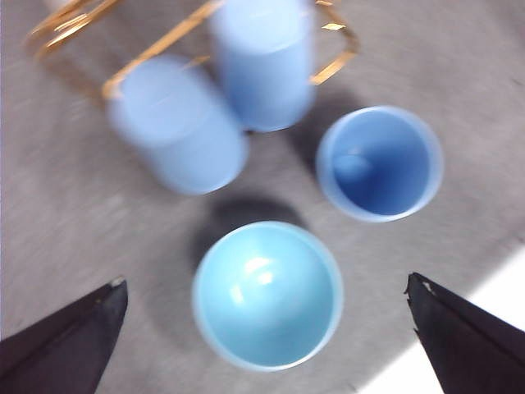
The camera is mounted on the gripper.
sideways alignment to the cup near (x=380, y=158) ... 10 centimetres to the right
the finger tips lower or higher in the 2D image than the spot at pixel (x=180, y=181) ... lower
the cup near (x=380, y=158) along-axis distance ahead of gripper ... 23 centimetres
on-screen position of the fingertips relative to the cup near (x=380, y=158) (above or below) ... below
